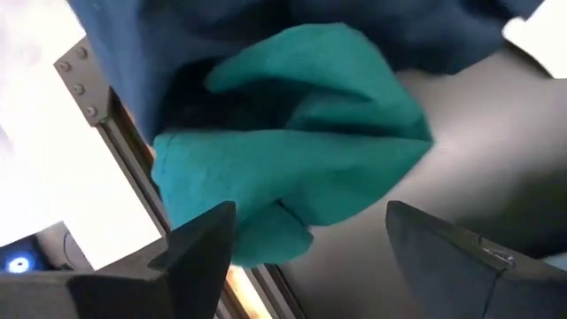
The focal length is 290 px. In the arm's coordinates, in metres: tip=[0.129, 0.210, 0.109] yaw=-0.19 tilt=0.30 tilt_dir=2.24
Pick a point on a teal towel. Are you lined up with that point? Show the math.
Teal towel: pixel (292, 168)
Going straight down, the gripper lands at: (326, 181)
Error right in the image ~ -0.015 m
Error up in the image ~ 0.010 m
Image right, in the arm's axes = (cos(yaw), sin(yaw)) = (cos(-0.19), sin(-0.19)) = (0.982, -0.189)
Image up, in the arm's axes = (-sin(yaw), cos(yaw)) = (0.189, 0.982)
Move = error right * image right + error up * image up = -0.015 * (0.982, -0.189) + 0.010 * (0.189, 0.982) = (-0.013, 0.013) m
Goal = tip + move = (0.129, 0.210) + (-0.013, 0.013) = (0.116, 0.223) m
Length of the move = sqrt((-0.013)**2 + 0.013**2) = 0.018 m
Lined up (within 0.02 m)? 0.018 < 0.02, so yes
